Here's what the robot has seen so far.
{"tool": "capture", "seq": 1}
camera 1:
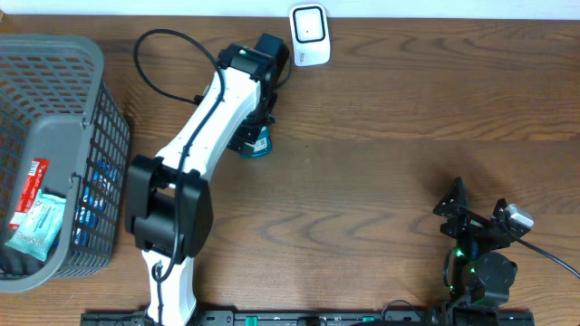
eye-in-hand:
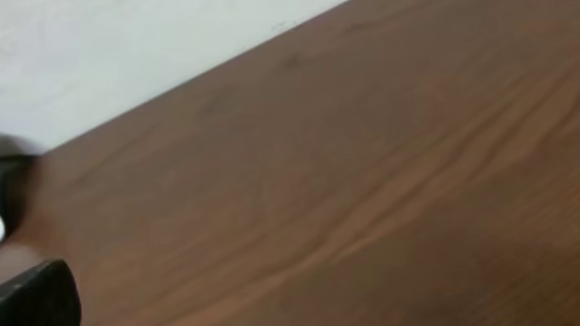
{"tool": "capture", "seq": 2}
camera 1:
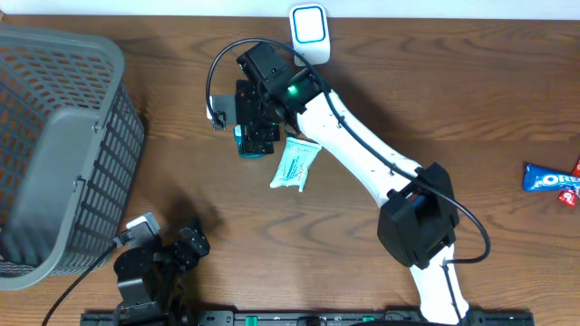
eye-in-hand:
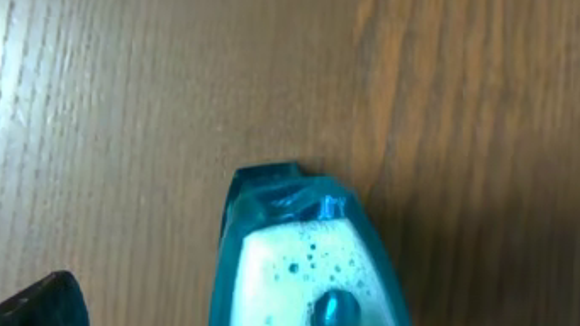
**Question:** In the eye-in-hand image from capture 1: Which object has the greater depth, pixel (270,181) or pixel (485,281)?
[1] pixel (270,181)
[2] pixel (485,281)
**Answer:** [1] pixel (270,181)

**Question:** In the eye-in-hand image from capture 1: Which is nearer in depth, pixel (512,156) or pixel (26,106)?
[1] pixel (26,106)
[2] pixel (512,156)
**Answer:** [2] pixel (512,156)

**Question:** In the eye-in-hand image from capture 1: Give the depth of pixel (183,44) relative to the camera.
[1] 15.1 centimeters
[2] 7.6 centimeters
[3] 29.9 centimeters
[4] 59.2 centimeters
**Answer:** [4] 59.2 centimeters

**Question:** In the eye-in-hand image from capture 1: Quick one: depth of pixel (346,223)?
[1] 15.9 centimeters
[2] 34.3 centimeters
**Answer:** [2] 34.3 centimeters

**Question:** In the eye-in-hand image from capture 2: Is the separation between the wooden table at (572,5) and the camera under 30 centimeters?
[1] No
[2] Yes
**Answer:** [2] Yes

